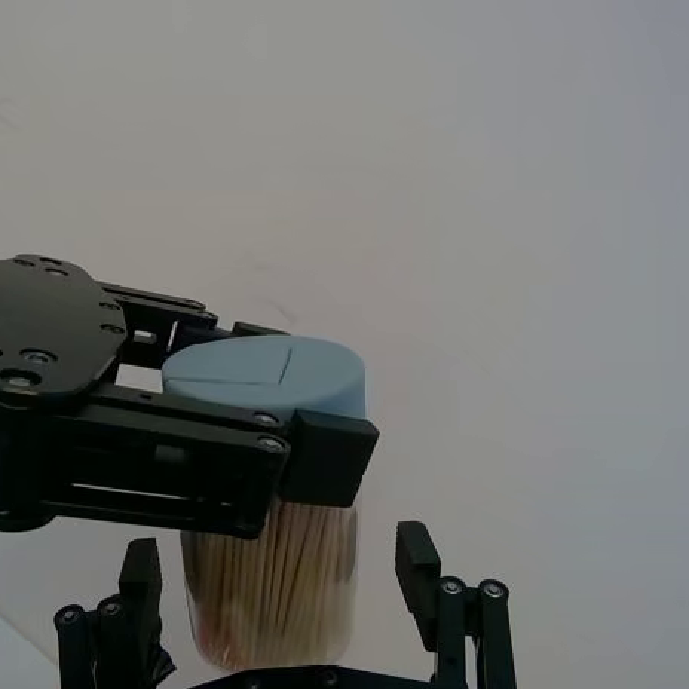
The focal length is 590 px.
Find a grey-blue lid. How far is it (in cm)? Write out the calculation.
Location: (278, 374)
Endpoints: (164, 377), (364, 377)
Size in pixels = 364 - 164 = 200 px
True size ~ 4.7 cm
Distance = focal length * true size / size in pixels = 590 * 4.7 / 200 = 13.9 cm
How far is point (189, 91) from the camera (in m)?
0.499
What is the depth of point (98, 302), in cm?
14.8
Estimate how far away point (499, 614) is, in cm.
11.0
